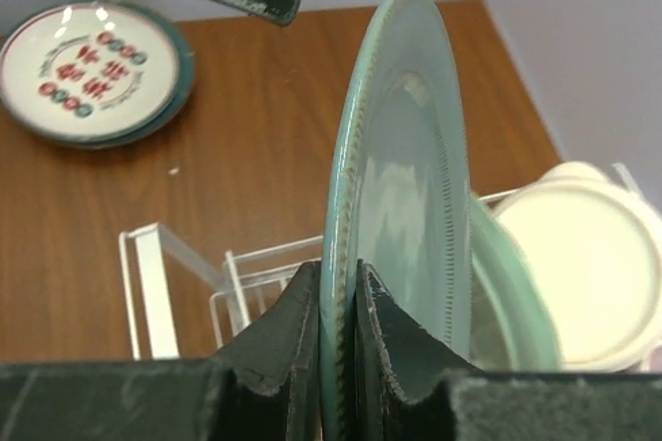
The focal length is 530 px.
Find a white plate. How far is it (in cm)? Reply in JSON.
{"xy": [600, 250], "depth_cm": 46.4}
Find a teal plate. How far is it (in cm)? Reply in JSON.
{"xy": [398, 187], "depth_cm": 21.1}
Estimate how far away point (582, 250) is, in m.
0.471
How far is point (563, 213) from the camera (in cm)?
48.8
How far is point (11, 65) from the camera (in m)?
0.591
